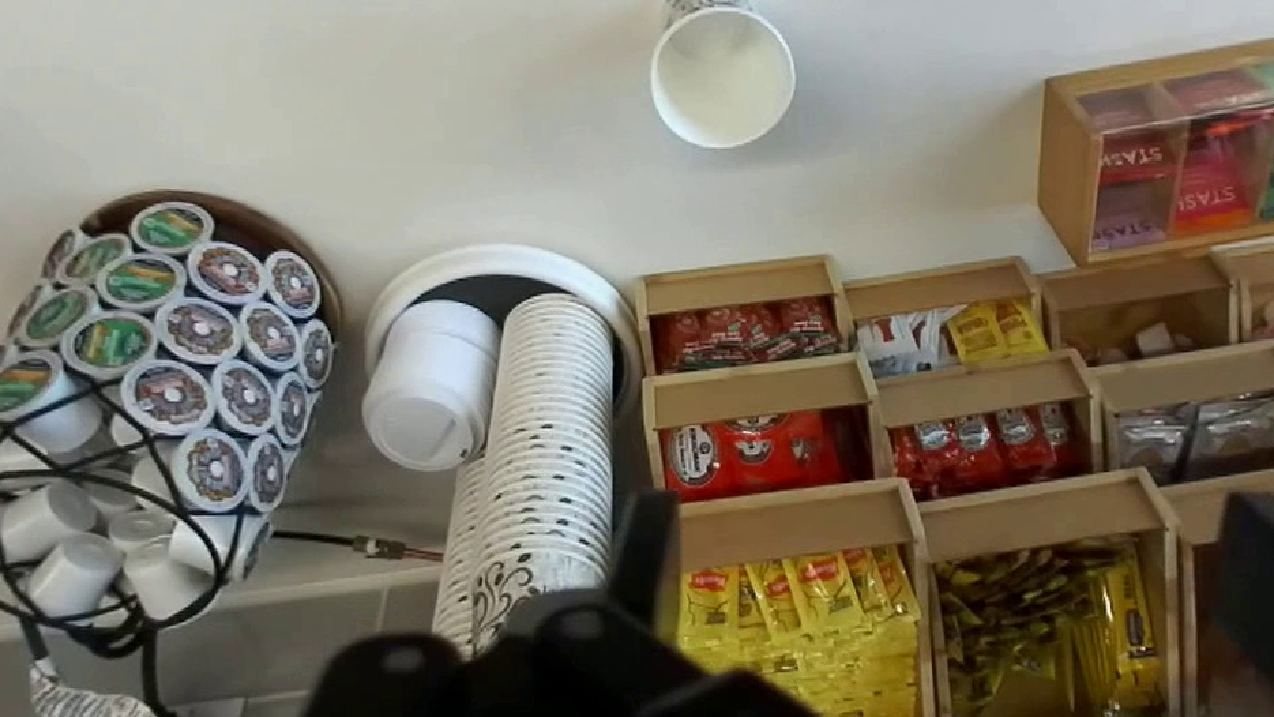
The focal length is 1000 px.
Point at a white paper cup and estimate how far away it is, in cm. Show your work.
Position in the image: (722, 55)
Endpoints: (665, 14), (769, 130)
Size in pixels = √((769 - 665)² + (130 - 14)²) = 156 px
True size ≈ 9.1 cm
Distance = focal length · true size / size in pixels = 1000 · 9.1 / 156 = 58.3 cm
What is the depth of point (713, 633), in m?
0.61
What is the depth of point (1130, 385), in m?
0.76
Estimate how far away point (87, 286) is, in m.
0.62
